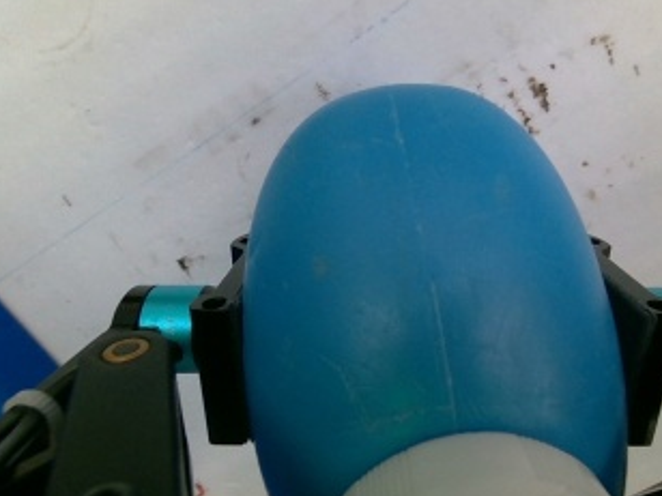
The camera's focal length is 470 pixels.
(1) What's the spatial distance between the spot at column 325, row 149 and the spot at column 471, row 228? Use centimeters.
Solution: Around 3.0 centimeters.
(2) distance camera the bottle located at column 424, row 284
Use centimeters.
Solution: 6.8 centimeters.
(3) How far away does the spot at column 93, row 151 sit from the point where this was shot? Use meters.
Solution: Depth: 0.215 meters.
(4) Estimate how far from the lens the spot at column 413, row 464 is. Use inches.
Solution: 2.2 inches, roughly.
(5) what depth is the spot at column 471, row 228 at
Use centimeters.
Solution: Its depth is about 7.1 centimeters.
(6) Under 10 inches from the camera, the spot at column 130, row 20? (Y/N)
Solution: Y
